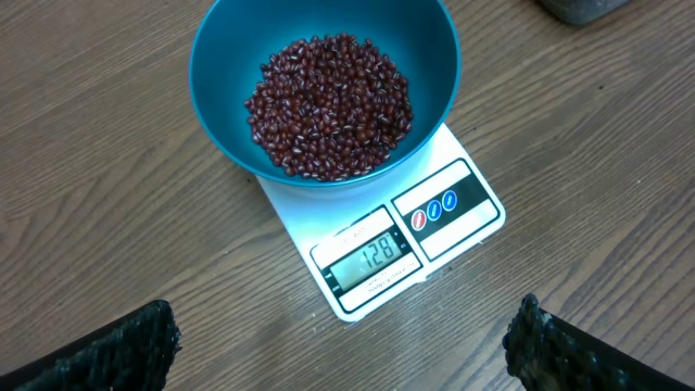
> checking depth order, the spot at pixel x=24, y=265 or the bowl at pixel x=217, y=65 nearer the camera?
The bowl at pixel x=217, y=65, I think.
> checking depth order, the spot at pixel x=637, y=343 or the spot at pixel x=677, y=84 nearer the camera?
The spot at pixel x=637, y=343, I think.
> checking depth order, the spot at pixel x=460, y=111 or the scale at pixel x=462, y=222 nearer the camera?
The scale at pixel x=462, y=222, I think.
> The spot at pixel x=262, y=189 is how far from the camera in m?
It's roughly 0.301 meters from the lens.
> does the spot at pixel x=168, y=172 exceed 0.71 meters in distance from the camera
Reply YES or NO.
NO.
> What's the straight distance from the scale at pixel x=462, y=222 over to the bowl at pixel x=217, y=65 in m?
Around 0.209 meters.
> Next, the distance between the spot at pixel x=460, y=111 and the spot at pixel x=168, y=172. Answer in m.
Somewhere around 0.264 meters.
